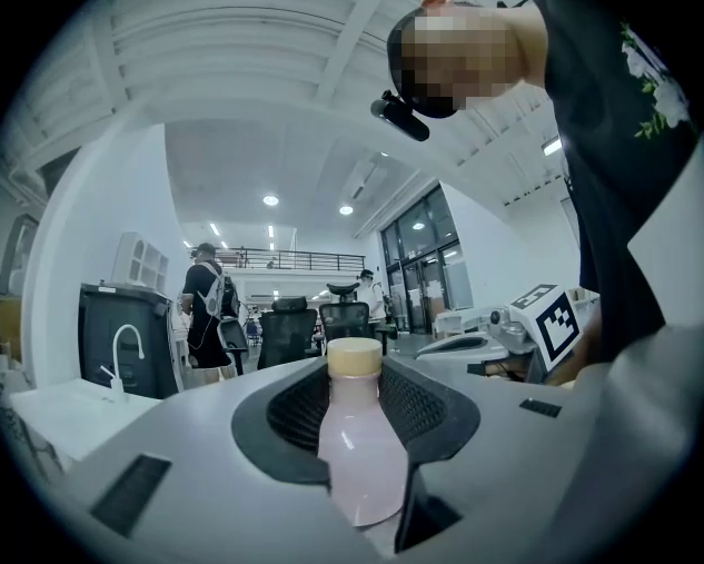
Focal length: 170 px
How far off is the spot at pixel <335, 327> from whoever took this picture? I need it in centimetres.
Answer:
183.3 centimetres
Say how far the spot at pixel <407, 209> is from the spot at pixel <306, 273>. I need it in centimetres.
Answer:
523.5 centimetres
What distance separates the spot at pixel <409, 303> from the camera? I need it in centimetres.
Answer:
637.7 centimetres
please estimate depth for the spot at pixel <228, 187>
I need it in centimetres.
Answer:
497.3 centimetres
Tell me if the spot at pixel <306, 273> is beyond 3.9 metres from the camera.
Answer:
yes
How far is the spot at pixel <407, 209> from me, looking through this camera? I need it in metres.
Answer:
6.408 metres
